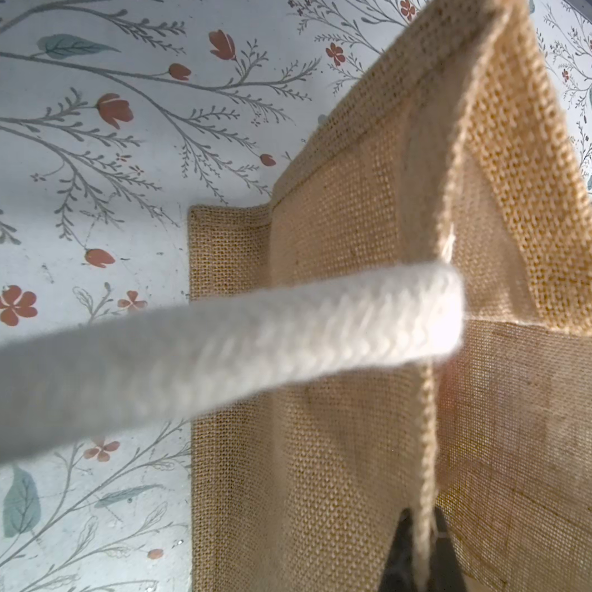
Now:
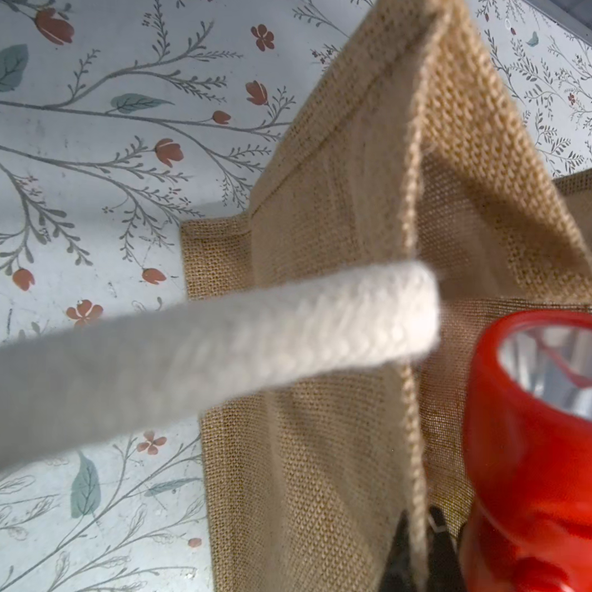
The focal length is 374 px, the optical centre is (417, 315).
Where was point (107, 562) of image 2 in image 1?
[50, 582]
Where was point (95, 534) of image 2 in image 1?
[36, 553]
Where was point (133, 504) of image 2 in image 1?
[81, 517]
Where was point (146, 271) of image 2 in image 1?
[90, 252]
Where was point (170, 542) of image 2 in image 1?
[126, 555]
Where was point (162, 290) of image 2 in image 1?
[110, 275]
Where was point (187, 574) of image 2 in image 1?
[147, 588]
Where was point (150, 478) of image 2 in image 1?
[101, 487]
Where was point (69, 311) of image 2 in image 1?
out of view
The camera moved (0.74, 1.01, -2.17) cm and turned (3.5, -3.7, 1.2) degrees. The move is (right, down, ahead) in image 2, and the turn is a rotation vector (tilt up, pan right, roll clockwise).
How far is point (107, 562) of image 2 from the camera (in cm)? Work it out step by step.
Same point in image 1: (50, 582)
Lens distortion: small, but non-square pixels can throw off triangulation
Depth by eye ≈ 21.9 cm
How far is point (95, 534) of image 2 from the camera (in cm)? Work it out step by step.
Same point in image 1: (36, 553)
Lens distortion: small, but non-square pixels can throw off triangulation
Depth by eye ≈ 21.7 cm
